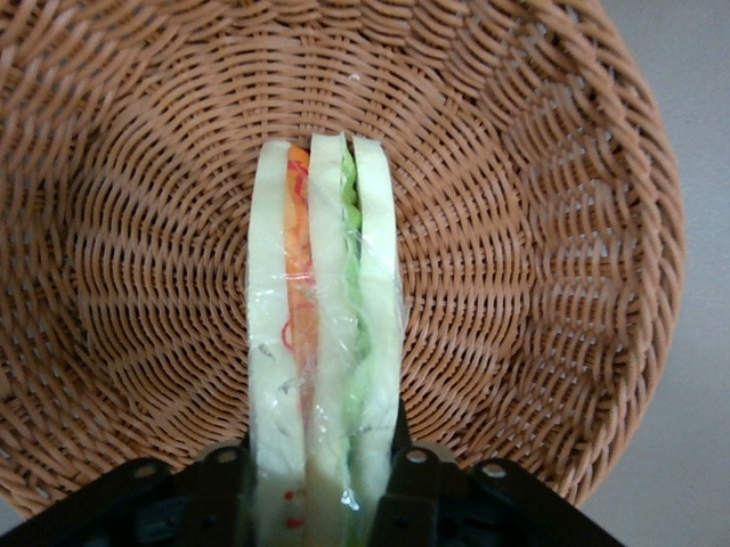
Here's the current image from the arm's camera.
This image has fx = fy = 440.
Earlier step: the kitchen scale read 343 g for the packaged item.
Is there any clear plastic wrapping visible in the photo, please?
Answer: Yes, there is clear plastic wrapping visible.
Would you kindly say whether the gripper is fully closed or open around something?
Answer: The gripper is partly open, with its jaws on either side of an item.
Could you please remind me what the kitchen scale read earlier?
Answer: The kitchen scale read 343 g.
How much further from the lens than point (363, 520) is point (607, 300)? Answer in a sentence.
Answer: Compared with point (363, 520), point (607, 300) is farther from the lens by 2.0 inches.
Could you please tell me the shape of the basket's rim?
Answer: Round, roughly circular
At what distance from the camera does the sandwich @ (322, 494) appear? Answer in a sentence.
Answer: In this image, the depth of the sandwich @ (322, 494) is roughly 4.9 inches.
